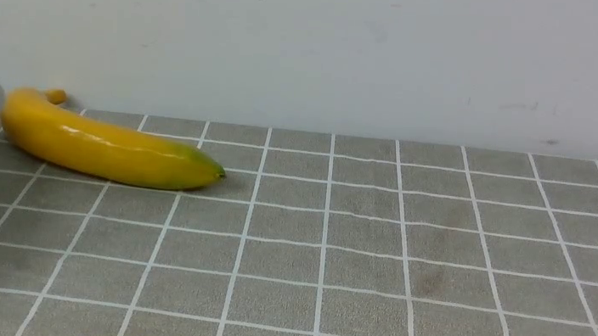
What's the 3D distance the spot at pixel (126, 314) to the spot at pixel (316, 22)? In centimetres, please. about 26.3 centimetres
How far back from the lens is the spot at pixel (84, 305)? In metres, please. about 0.394 metres
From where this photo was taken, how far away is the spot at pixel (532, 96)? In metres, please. about 0.574 metres
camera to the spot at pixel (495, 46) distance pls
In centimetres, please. about 55.6 centimetres
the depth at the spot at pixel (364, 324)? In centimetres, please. about 40.1 centimetres
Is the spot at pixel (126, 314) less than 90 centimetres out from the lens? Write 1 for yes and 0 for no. 1
